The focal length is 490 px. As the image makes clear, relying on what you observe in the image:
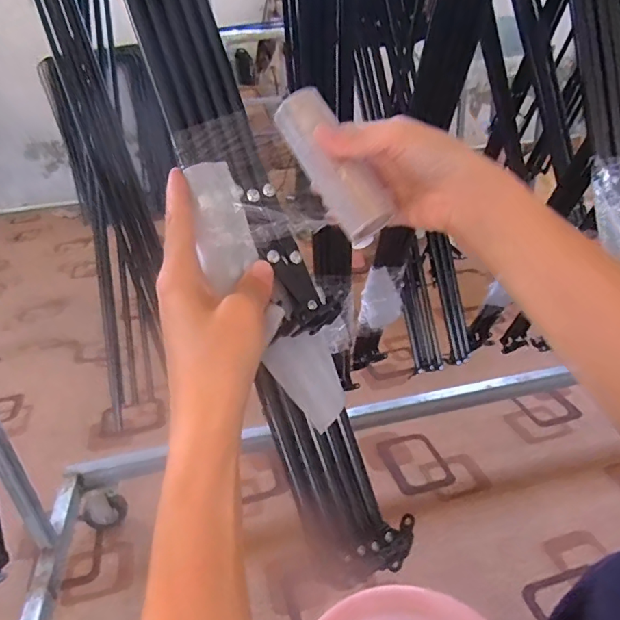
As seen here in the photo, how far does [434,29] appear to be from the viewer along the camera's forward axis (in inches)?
16.45

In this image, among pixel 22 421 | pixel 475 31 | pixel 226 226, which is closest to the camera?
pixel 226 226

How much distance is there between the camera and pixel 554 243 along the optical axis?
0.947 feet

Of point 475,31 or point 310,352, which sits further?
point 475,31

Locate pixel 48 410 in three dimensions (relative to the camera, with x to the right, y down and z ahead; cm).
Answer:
(-78.8, 30.2, 148.6)

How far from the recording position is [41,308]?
7.191 ft

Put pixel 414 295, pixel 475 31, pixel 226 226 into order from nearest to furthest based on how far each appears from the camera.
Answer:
pixel 226 226 → pixel 475 31 → pixel 414 295

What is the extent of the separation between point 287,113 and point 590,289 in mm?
221

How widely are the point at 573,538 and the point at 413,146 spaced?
3.397 ft

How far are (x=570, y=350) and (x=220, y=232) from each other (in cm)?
21.6

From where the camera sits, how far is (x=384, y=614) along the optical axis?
81.4 cm

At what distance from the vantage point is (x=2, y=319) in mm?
1939

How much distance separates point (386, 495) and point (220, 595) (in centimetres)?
100.7

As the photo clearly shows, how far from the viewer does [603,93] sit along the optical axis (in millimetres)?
407

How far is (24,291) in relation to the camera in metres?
2.206

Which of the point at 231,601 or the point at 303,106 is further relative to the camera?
the point at 303,106

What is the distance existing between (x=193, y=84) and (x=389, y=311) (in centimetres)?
51.3

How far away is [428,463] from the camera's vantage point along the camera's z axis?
4.013 feet

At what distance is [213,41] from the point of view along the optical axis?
306mm

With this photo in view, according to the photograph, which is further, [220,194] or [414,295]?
[414,295]

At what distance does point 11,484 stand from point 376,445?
2.713 feet

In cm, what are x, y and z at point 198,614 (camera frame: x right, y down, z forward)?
(-4.9, 13.3, 21.5)

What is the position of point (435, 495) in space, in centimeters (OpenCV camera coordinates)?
(28.4, 41.9, 111.7)
